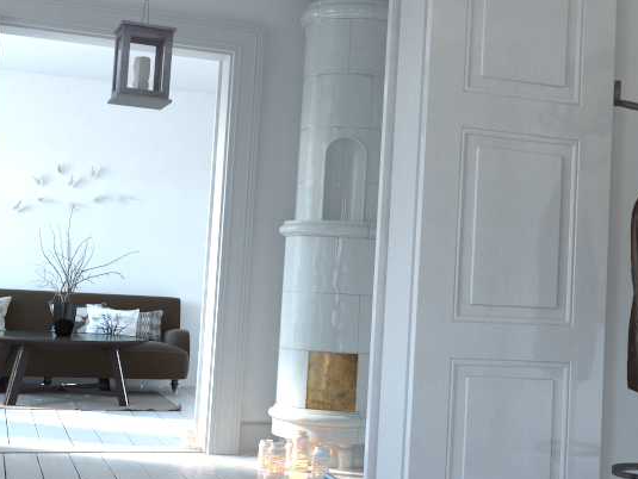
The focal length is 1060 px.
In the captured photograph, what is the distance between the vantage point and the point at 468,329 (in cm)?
325

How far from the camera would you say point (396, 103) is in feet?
11.6

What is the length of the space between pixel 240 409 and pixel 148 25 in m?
2.55

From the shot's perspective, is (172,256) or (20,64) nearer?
(20,64)

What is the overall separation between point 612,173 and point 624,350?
23.6 inches

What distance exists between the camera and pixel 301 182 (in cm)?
604

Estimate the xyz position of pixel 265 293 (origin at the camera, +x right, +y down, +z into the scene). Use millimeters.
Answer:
(-313, 318, 6273)

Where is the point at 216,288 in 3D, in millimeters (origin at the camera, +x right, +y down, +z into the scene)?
(-590, 285, 6180)

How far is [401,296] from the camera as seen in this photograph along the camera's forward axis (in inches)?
132

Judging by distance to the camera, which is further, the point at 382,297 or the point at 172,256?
the point at 172,256

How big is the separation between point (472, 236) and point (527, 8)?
2.50 ft

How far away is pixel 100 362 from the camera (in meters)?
8.93

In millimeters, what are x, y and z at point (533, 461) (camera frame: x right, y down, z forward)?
(674, 698, 3302)

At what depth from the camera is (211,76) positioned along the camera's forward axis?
9467mm

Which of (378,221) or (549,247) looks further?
(378,221)

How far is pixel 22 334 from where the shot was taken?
850 cm

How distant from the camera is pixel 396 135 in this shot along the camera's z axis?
3.50 metres

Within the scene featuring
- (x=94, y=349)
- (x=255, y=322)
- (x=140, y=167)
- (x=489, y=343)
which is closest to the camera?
(x=489, y=343)

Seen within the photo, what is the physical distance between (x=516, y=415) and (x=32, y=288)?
7.20 m

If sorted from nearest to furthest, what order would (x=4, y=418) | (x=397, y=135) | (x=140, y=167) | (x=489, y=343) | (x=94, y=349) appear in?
(x=489, y=343) < (x=397, y=135) < (x=4, y=418) < (x=94, y=349) < (x=140, y=167)

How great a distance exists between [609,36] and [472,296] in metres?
0.99

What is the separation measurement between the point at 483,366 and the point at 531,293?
279 mm

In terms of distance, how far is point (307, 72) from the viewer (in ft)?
20.0
